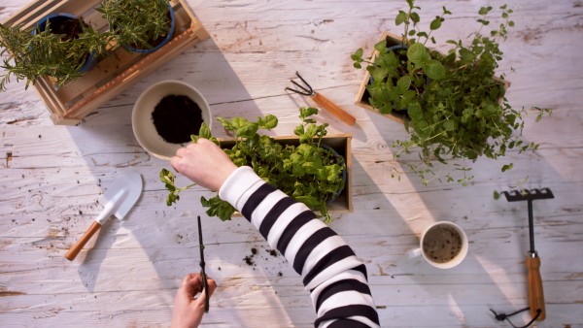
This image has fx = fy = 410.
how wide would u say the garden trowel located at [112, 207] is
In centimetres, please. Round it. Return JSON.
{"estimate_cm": 6}
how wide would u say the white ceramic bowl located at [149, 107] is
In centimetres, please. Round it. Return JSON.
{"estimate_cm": 14}
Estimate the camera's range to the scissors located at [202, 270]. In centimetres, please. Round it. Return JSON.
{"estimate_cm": 70}
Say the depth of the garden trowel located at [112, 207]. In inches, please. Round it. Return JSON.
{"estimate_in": 31}
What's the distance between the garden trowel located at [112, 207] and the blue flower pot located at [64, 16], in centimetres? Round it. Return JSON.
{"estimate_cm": 34}
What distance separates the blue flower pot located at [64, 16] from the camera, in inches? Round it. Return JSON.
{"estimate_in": 26}
